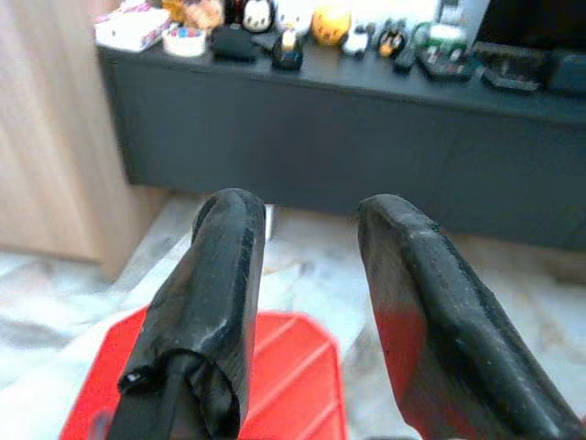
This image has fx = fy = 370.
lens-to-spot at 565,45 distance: 85.2 centimeters
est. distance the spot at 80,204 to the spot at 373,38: 84.0 centimeters
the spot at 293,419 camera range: 34.8 centimeters
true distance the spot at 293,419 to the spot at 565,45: 100.2 centimeters
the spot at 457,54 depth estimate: 96.7 centimeters
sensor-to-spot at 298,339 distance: 41.6 centimeters
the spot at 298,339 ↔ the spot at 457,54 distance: 90.0 centimeters
